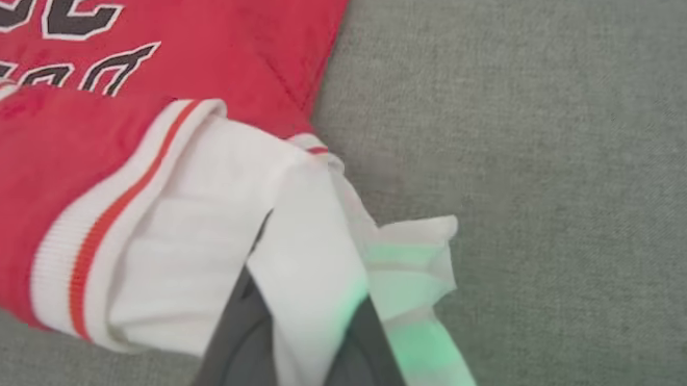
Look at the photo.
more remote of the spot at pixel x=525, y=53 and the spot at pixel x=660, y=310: spot at pixel x=525, y=53
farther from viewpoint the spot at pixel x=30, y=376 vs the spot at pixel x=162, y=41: spot at pixel x=162, y=41
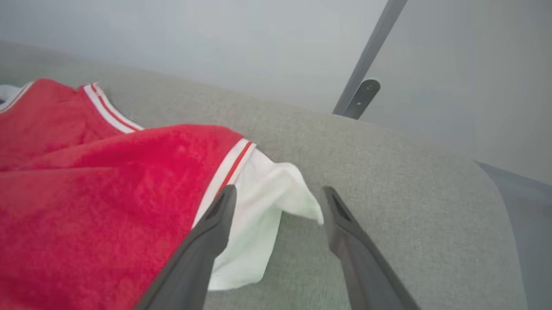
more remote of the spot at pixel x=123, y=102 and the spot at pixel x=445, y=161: spot at pixel x=445, y=161
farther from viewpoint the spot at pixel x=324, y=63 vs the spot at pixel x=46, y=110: spot at pixel x=324, y=63
